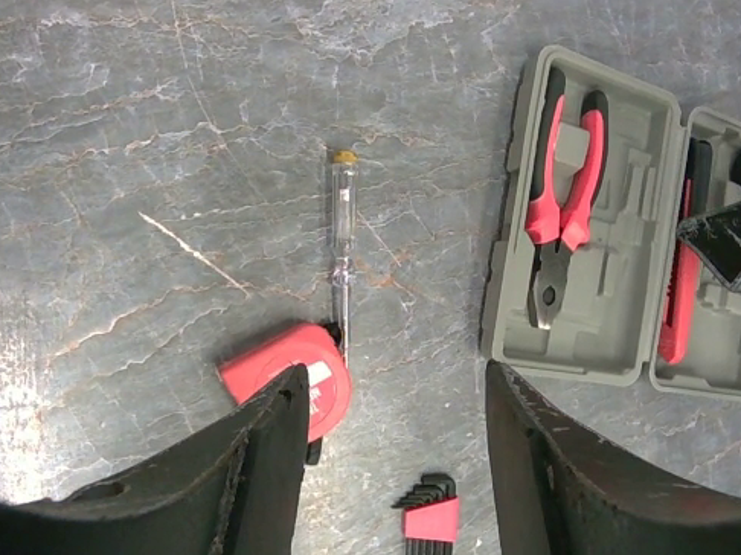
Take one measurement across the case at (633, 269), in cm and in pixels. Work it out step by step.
True size ≈ 20.0 cm
Opposite edges: (616, 385), (662, 89)
Size in pixels = √((662 − 616)² + (385 − 89)²) = 300 px
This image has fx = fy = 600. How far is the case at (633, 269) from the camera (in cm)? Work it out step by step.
Distance = focal length × true size ÷ size in pixels = 600 × 20.0 ÷ 300 = 40.0 cm
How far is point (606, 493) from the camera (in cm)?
7.1
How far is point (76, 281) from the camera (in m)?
0.29
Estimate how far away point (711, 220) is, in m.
0.38
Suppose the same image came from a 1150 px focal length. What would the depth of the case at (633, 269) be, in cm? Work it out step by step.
Distance = focal length × true size ÷ size in pixels = 1150 × 20.0 ÷ 300 = 76.7 cm
